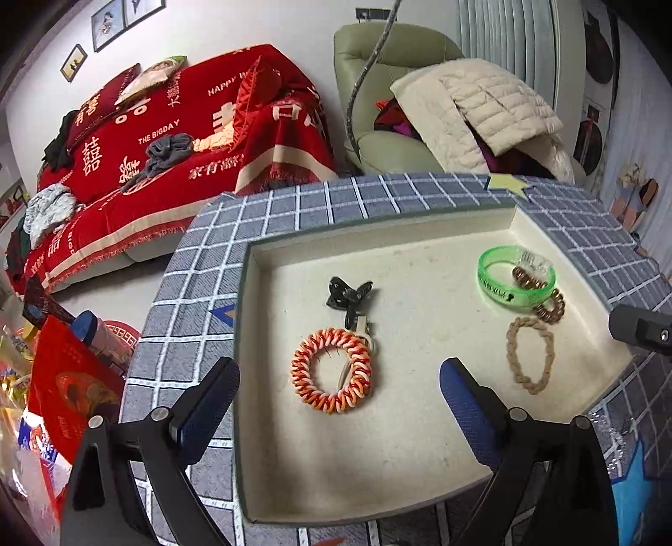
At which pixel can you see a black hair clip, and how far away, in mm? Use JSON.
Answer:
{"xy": [348, 294], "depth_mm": 185}

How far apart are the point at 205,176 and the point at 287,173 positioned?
12.77 inches

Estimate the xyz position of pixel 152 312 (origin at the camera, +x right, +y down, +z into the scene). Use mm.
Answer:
(-185, 25, 209)

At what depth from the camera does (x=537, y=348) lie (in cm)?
15.2

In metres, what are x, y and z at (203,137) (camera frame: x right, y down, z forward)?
(-0.727, -0.804, 1.077)

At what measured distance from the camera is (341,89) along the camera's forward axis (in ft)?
2.897

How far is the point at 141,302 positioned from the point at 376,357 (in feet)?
4.233

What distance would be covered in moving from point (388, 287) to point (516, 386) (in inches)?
5.03

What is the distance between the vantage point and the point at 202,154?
90.8 centimetres

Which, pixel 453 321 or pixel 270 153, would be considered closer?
pixel 453 321

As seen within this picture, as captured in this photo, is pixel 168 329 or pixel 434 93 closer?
pixel 168 329

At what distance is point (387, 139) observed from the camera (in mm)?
642

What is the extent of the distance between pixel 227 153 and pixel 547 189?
1.005m

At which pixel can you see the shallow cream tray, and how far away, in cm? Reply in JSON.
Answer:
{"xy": [269, 268], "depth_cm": 23.4}

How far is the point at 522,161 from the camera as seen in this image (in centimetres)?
52.6

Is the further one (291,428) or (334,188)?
(334,188)

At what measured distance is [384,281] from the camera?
0.214m

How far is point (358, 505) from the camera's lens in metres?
0.105

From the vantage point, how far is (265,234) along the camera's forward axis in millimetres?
281
